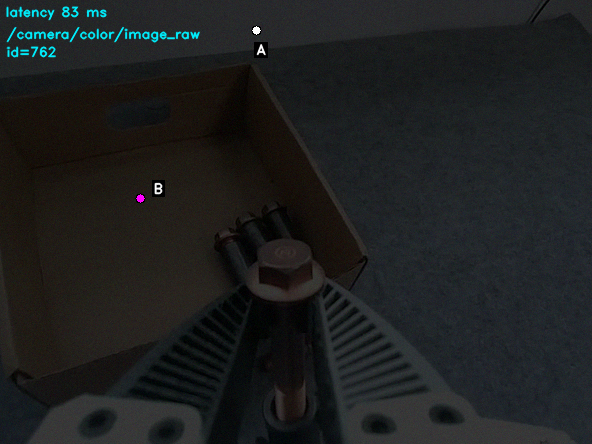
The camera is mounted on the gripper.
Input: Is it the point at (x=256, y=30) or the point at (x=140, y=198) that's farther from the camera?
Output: point at (x=256, y=30)
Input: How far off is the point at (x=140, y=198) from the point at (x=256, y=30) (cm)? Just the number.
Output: 23.1
